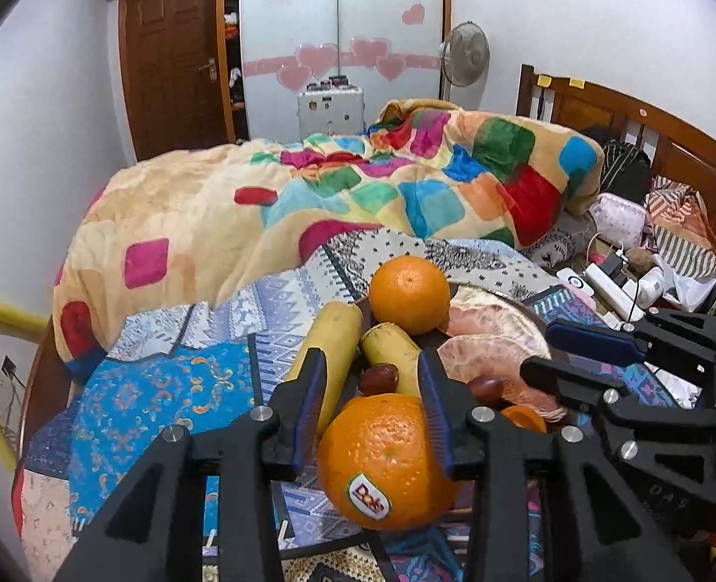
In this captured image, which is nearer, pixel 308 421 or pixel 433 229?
pixel 308 421

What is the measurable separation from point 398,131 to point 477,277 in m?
0.843

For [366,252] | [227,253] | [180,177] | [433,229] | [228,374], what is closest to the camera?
[228,374]

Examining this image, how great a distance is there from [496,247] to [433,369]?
0.459 m

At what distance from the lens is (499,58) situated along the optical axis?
126.2cm

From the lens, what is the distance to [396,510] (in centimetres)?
9.3

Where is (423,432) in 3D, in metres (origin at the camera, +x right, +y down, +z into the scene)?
(0.026, 0.057, 0.111)

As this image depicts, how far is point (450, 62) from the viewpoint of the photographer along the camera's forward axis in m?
1.245

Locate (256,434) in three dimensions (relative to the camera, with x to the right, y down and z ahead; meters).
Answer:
(-0.028, 0.039, 0.072)

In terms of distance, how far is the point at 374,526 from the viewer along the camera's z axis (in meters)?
0.098

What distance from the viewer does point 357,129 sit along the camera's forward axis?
59.16 inches

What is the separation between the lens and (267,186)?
23.06 inches

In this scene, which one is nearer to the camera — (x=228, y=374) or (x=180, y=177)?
(x=228, y=374)

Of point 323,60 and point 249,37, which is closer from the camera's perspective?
point 249,37

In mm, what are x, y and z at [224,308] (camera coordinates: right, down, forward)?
(-181, 25, 382)

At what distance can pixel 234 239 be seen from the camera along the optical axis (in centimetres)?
43.9

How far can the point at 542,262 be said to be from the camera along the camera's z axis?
0.580 metres

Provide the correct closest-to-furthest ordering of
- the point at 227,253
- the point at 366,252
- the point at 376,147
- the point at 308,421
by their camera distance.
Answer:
the point at 308,421 → the point at 366,252 → the point at 227,253 → the point at 376,147

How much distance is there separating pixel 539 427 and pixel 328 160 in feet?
2.675

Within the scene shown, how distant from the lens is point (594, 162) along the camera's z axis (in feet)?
1.481

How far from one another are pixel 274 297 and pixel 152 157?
8.310ft

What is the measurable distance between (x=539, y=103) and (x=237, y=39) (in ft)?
5.836

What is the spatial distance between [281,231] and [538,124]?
58.8cm
